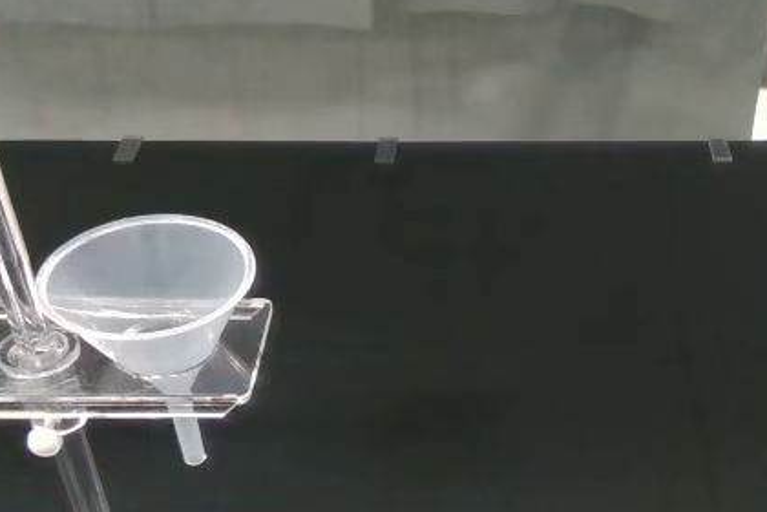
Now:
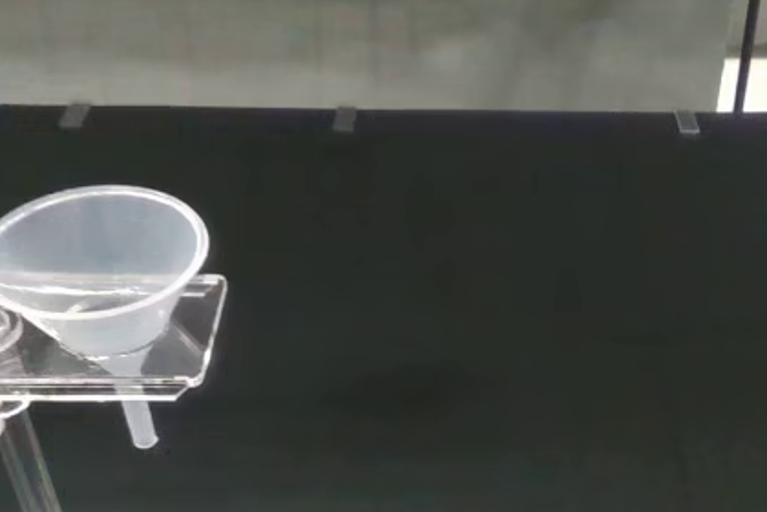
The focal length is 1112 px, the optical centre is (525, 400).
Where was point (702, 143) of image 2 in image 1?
[733, 171]
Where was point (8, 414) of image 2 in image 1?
[66, 431]
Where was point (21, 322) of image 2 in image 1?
[79, 344]
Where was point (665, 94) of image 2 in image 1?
[700, 123]
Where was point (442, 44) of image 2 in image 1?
[481, 78]
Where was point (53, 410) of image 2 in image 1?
[109, 428]
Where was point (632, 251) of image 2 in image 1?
[666, 276]
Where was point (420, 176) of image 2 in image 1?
[459, 205]
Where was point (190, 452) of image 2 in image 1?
[237, 473]
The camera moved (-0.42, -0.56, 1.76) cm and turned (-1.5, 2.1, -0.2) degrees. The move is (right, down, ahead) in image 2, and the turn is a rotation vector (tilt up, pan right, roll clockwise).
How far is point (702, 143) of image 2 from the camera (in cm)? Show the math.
Same point in image 1: (733, 171)
Lens distortion: small
Corrected for the turn = (733, 171) rotated by (1.5, -2.1, 0.2) degrees = (693, 143)
Disparity in x = 693 - 702 = -9 px, too small to triangulate
Estimated depth ≈ 99.8 cm
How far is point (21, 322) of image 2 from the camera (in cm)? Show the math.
Same point in image 1: (79, 344)
Lens distortion: small
Corrected for the turn = (79, 344) rotated by (1.5, -2.1, 0.2) degrees = (30, 312)
Disparity in y = 312 - 322 = -10 px
Pixels from centre = 312 - 400 = -88 px
Depth = (focal length × move down - pixels from centre × move ahead) / disparity = (1112 × (-0.56) - (-88) × 1.76) / (-10) = (-622.72 - (-154.88)) / (-10) = -467.84 / (-10) = 46.8 cm
